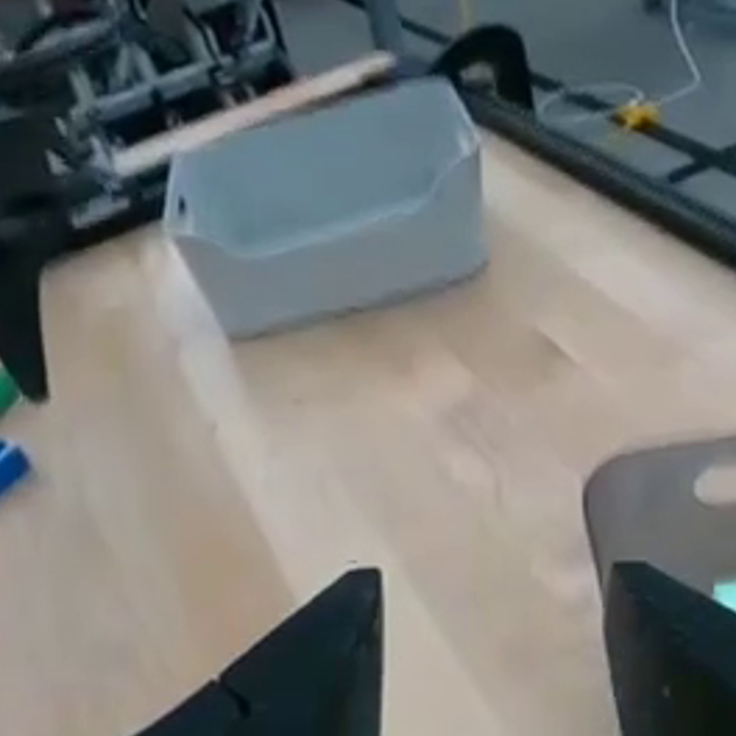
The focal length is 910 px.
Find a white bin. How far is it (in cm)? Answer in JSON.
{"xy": [324, 207], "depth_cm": 65.4}
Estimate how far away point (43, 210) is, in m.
0.421
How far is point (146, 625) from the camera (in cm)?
41.3
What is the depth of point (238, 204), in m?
0.644
